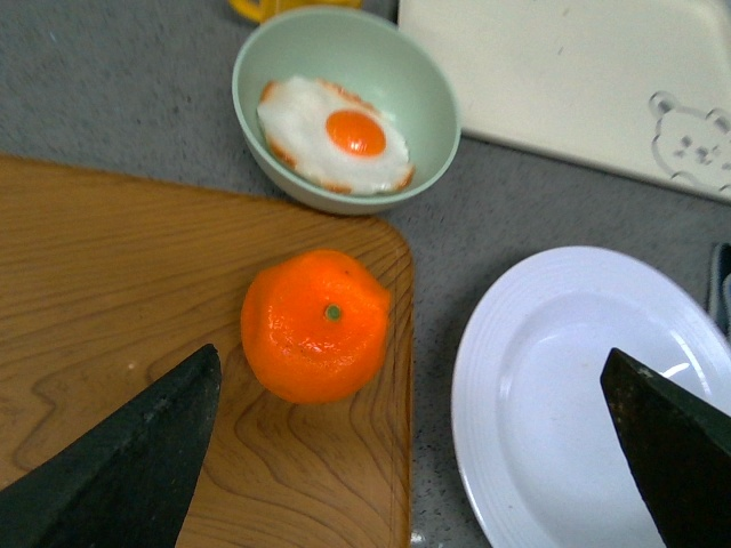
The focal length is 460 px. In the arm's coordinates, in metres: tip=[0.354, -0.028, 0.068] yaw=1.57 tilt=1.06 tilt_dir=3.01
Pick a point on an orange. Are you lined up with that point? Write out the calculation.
Orange: pixel (315, 327)
Where the gripper would land if lowered straight down: (307, 461)
Gap right in the picture ≈ -0.010 m
Gap up in the picture ≈ 0.045 m
Picture right, in the arm's axes = (cos(yaw), sin(yaw)) = (cos(1.57), sin(1.57)) = (0.001, 1.000)
Picture up, in the arm's axes = (-sin(yaw), cos(yaw)) = (-1.000, 0.001)
Move = gap right × picture right + gap up × picture up = -0.010 × (0.001, 1.000) + 0.045 × (-1.000, 0.001) = (-0.045, -0.010) m
Target = tip + move = (0.354, -0.028) + (-0.045, -0.010) = (0.309, -0.038) m
Length of the move = √((-0.045)² + (-0.010)²) = 0.046 m
Lined up (within 0.02 m)? 0.046 ≥ 0.02, so no
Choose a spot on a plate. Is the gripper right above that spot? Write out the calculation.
Plate: pixel (538, 388)
Where the gripper would land if lowered straight down: (307, 461)
Gap right in the picture ≈ 0.144 m
Gap up in the picture ≈ 0.051 m
Picture right, in the arm's axes = (cos(yaw), sin(yaw)) = (cos(1.57), sin(1.57)) = (0.001, 1.000)
Picture up, in the arm's axes = (-sin(yaw), cos(yaw)) = (-1.000, 0.001)
Move = gap right × picture right + gap up × picture up = 0.144 × (0.001, 1.000) + 0.051 × (-1.000, 0.001) = (-0.051, 0.144) m
Target = tip + move = (0.354, -0.028) + (-0.051, 0.144) = (0.303, 0.116) m
Length of the move = √((-0.051)² + 0.144²) = 0.153 m
Lined up (within 0.02 m)? 0.153 ≥ 0.02, so no
